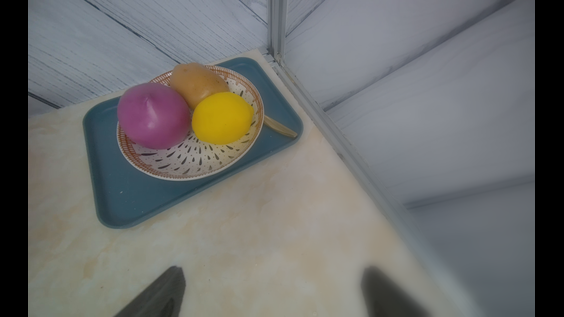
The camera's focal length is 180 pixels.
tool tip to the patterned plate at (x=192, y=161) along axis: 16 cm
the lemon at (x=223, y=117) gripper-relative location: 7 cm to the left, 4 cm up, 16 cm forward
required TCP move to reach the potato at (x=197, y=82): 12 cm to the left, 7 cm up, 21 cm forward
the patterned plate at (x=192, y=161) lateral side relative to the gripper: left
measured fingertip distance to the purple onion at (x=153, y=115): 22 cm
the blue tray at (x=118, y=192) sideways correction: 22 cm to the left
